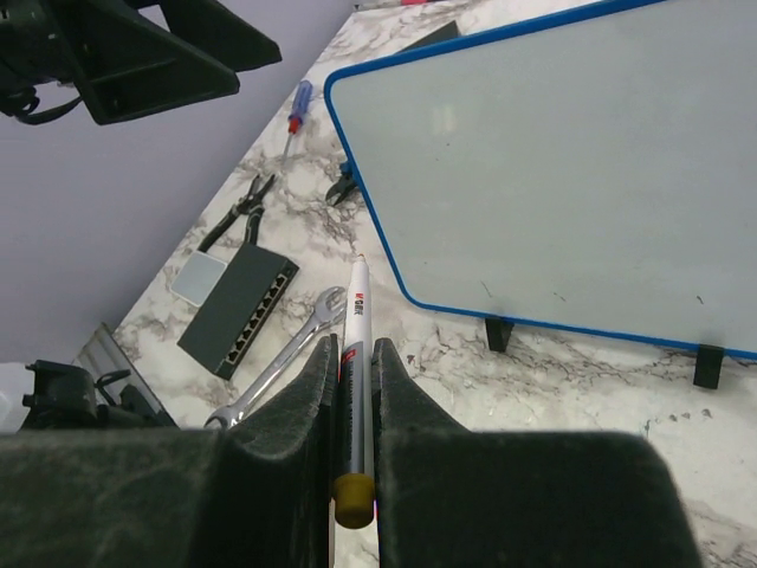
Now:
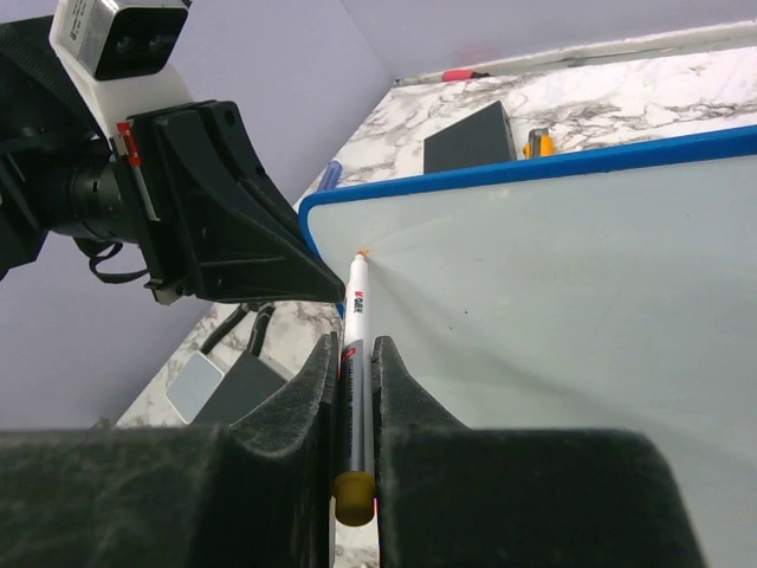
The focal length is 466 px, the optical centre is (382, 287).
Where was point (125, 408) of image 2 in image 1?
[124, 314]
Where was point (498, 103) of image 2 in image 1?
[453, 23]
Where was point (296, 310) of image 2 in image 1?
[285, 209]
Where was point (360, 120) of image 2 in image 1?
[324, 43]
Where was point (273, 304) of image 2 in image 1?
[262, 206]
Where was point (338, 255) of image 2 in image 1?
[357, 114]
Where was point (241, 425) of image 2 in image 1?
on the gripper
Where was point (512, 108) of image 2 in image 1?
[465, 27]
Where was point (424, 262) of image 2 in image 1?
[421, 107]
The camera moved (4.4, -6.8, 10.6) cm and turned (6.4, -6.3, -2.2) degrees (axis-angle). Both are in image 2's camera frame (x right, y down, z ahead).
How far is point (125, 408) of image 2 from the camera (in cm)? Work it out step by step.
Match in image 1: (124, 314)
Lens distortion: small
Without the rotation = (124, 314) rotated by (-6.4, 6.3, 2.2) degrees = (183, 355)
Disparity in x = 183 - 125 = 58 px
Pixels from centre = 183 - 382 = -199 px
Depth = (focal length * move right - pixels from centre * move ahead) / disparity = (466 * 4.4 - (-199) * 10.6) / 58 = (2050.4 - (-2109.4)) / 58 = 4159.8 / 58 = 71.7 cm
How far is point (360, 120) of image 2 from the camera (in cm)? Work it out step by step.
Match in image 1: (324, 43)
Lens distortion: small
Without the rotation = (324, 43) rotated by (-6.4, 6.3, 2.2) degrees = (385, 106)
Disparity in x = 385 - 360 = 25 px
Pixels from centre = 385 - 382 = 3 px
Depth = (focal length * move right - pixels from centre * move ahead) / disparity = (466 * 4.4 - 3 * 10.6) / 25 = (2050.4 - 31.8) / 25 = 2018.6 / 25 = 80.7 cm
